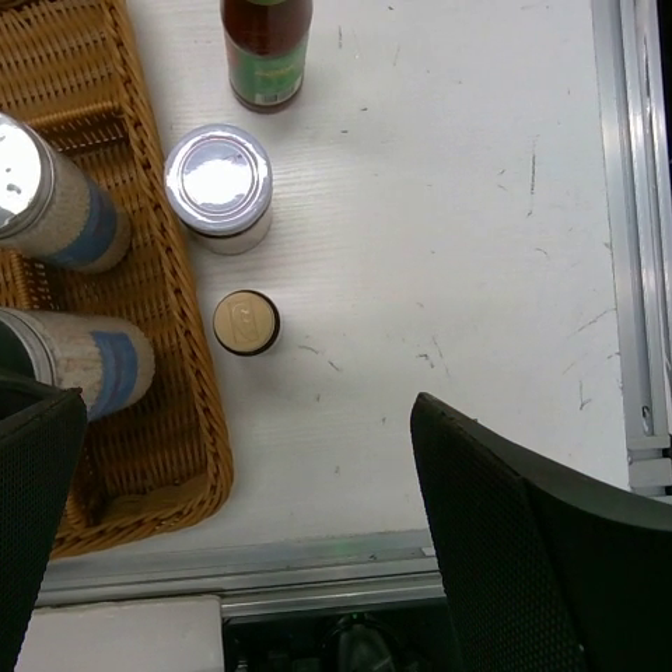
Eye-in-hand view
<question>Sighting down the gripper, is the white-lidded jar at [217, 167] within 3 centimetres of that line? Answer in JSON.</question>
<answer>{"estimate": false}</answer>
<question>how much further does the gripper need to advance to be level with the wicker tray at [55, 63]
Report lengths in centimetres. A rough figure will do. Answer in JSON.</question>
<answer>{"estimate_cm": 32}</answer>
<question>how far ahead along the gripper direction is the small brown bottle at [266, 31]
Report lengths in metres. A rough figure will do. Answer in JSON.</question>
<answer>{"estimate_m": 0.24}</answer>
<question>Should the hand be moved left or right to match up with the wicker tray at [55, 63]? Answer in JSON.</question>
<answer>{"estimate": "left"}</answer>
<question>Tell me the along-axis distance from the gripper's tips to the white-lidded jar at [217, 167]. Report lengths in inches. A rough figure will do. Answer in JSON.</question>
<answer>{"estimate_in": 7}</answer>
